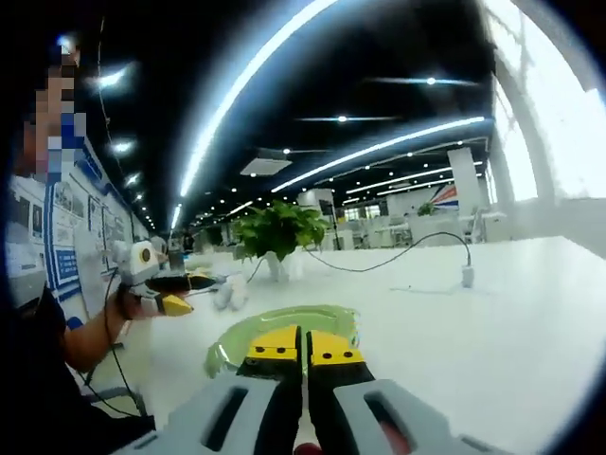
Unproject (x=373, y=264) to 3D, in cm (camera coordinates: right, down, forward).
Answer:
(25.8, 13.5, 83.6)

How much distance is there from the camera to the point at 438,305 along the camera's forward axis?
33.3 cm

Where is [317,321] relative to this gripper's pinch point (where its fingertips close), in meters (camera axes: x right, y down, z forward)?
(-0.006, 0.059, 0.115)

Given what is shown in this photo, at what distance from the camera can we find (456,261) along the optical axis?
59.2 cm

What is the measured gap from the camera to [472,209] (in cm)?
399.9

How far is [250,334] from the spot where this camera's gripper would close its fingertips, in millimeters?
149

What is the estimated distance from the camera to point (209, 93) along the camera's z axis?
199.1 centimetres

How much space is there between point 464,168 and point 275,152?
4.961 metres

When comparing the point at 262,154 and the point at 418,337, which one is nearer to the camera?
the point at 418,337

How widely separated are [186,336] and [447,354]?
49.7 centimetres

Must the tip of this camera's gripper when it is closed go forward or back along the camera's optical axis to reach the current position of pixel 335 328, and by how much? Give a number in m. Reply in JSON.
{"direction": "forward", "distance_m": 0.082}

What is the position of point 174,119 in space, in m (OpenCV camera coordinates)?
(-2.238, -1.830, 2.240)

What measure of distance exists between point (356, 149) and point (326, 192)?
1.754 metres

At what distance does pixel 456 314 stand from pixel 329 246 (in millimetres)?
4489

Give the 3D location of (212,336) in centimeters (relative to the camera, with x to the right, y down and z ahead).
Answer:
(-21.6, 22.0, 34.6)

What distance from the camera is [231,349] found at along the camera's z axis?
182 mm

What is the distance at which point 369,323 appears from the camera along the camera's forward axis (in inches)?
13.51

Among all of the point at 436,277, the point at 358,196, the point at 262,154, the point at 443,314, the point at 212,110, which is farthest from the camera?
the point at 358,196

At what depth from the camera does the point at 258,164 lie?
14.235 feet

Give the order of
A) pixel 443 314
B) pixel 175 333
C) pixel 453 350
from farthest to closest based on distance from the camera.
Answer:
1. pixel 175 333
2. pixel 443 314
3. pixel 453 350

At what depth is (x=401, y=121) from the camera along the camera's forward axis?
331.5cm

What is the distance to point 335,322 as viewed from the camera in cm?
22.3

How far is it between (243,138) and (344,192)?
3298 mm

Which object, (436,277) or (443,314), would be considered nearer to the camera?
(443,314)

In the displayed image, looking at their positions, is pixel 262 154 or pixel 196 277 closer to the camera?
pixel 196 277

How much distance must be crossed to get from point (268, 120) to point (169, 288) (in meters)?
3.491

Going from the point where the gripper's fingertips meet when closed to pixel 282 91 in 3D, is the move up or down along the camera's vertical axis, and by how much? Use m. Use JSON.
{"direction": "up", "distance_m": 2.157}
